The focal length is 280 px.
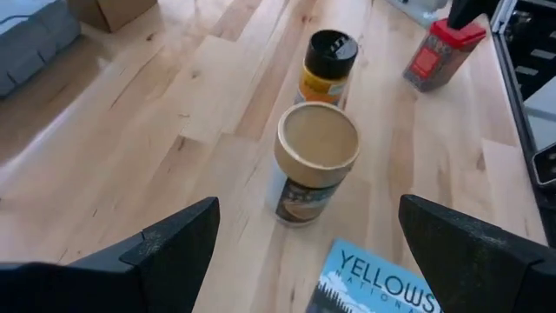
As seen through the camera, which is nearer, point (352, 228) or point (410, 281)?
point (410, 281)

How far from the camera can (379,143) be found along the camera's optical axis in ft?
1.101

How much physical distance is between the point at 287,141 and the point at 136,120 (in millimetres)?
212

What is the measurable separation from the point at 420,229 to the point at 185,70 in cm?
35.1

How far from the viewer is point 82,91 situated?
32.9cm

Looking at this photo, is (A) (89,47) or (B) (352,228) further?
(A) (89,47)

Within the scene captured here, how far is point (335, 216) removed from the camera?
28.0 cm

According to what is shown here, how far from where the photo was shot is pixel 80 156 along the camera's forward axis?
28.3cm

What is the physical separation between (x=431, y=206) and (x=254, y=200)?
204 mm

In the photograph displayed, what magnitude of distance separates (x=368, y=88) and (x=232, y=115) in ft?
0.631

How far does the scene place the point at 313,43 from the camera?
0.811ft

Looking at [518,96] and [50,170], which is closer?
[50,170]

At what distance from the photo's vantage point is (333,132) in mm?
196

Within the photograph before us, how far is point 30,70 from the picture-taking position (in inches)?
12.77

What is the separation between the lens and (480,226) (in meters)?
0.075

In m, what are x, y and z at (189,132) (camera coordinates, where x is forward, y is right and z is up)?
(0.315, -0.101, 0.029)

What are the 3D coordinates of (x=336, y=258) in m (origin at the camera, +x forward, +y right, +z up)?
(0.251, 0.051, -0.089)

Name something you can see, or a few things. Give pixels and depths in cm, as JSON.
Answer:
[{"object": "tan cylinder", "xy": [317, 161], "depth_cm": 17.9}]
